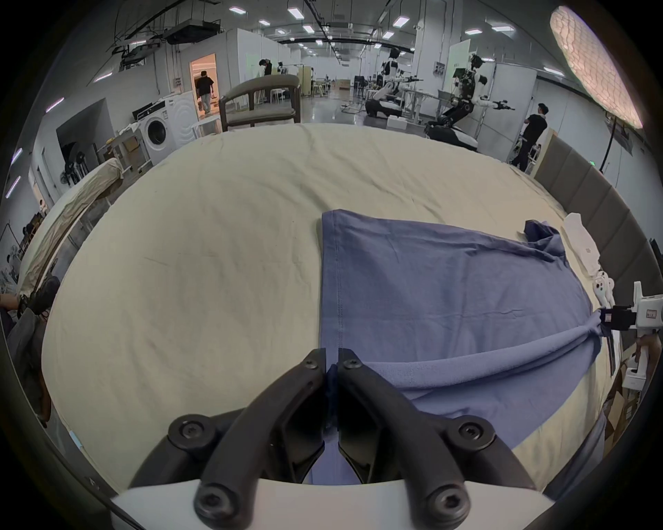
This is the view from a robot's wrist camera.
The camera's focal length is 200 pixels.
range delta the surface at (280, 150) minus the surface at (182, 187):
11 centimetres
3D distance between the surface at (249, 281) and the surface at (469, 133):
414 centimetres
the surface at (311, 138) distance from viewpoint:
54 centimetres
